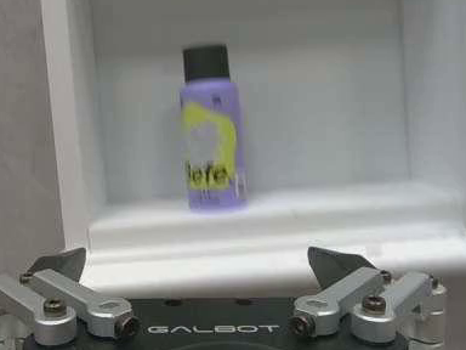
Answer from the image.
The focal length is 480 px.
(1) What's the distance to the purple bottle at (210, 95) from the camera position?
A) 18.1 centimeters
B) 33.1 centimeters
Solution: B) 33.1 centimeters
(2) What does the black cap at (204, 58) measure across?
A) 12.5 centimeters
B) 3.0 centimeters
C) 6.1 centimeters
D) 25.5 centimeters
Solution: B) 3.0 centimeters
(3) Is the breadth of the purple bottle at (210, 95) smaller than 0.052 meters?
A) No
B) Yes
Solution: B) Yes
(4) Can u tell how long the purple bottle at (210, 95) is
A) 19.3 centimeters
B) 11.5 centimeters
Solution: B) 11.5 centimeters
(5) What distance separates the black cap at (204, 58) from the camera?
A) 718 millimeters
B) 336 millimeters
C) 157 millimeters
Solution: B) 336 millimeters
